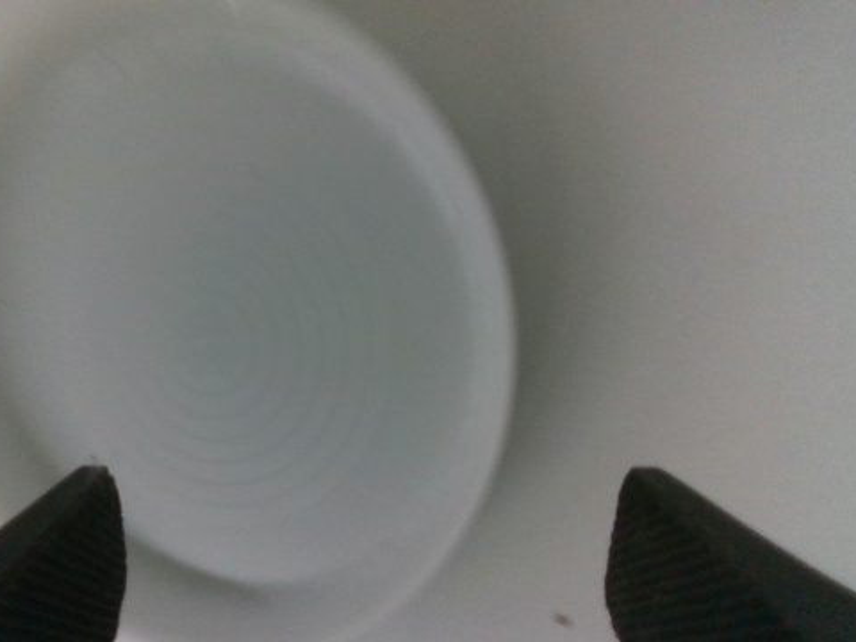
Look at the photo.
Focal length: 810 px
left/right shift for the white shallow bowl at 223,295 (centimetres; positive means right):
-3.8
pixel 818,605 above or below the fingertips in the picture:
below
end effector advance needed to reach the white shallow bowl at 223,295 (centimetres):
13.9
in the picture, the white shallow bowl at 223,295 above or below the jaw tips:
above
